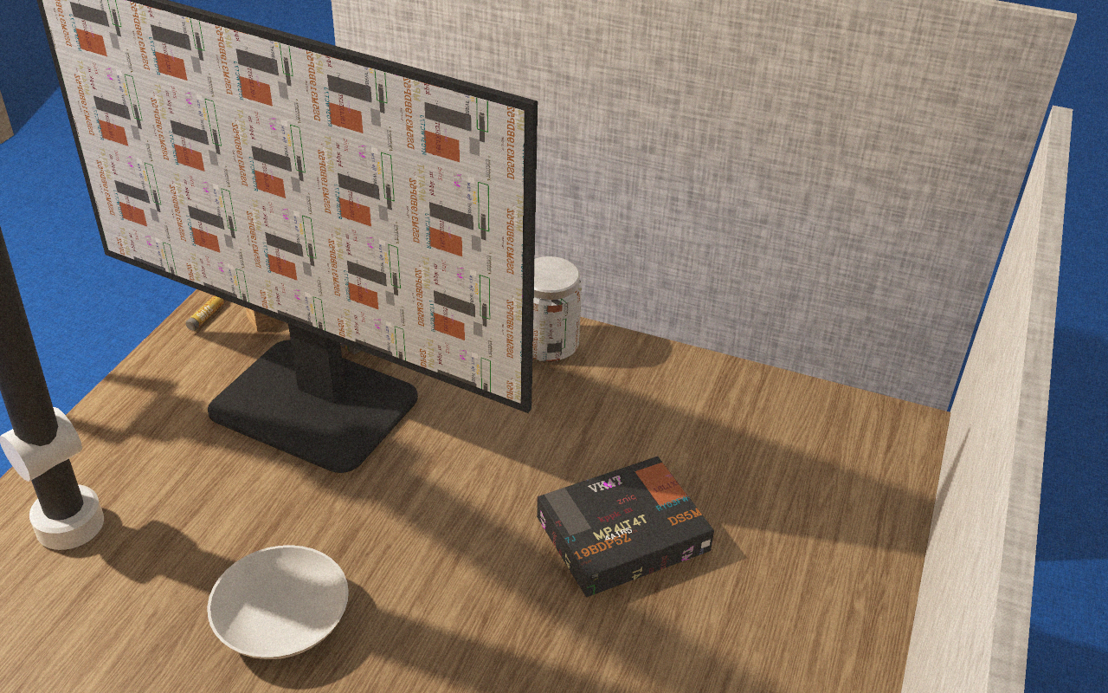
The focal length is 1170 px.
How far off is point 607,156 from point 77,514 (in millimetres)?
928

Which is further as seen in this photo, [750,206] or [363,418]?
[750,206]

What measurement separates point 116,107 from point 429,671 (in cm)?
70.6

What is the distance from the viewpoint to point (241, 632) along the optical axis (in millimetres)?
1189

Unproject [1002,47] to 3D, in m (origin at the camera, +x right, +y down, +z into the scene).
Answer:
(0.569, -0.379, 1.481)

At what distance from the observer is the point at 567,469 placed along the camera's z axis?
1.386 metres

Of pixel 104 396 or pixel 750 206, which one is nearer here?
pixel 104 396

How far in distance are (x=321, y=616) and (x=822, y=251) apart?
0.945 metres

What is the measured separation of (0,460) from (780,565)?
1.610m

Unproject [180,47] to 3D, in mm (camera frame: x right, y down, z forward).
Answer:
(-383, -307, 1199)

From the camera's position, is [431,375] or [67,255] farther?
[67,255]

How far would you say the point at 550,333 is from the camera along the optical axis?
149.8 centimetres

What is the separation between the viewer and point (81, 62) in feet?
4.217

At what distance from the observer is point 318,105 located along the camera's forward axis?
1156 mm

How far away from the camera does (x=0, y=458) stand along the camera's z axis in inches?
87.87

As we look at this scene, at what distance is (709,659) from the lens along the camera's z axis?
1.187 m

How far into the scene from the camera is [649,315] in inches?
76.86
